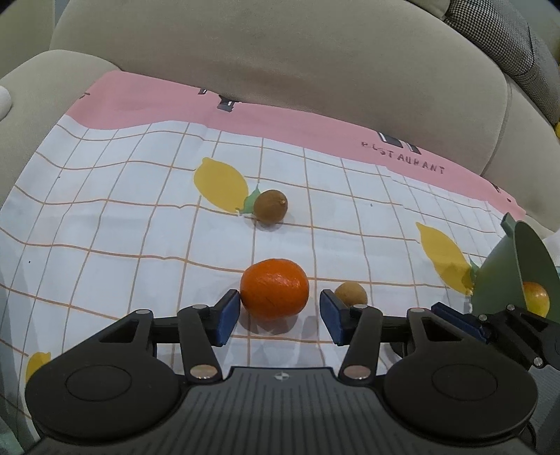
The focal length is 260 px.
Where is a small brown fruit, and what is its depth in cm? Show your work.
Position in the image: (271, 204)
Opposite edges: (270, 189), (270, 224)
Apparent size = 224 - 189 = 35 px
Real size ~ 2.7 cm
Depth = focal length * real size / apparent size = 260 * 2.7 / 35 = 20.1 cm
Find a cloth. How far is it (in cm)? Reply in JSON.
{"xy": [109, 229], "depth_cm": 17.6}
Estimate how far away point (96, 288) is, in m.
0.148
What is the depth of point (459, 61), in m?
0.322
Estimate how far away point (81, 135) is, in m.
0.233
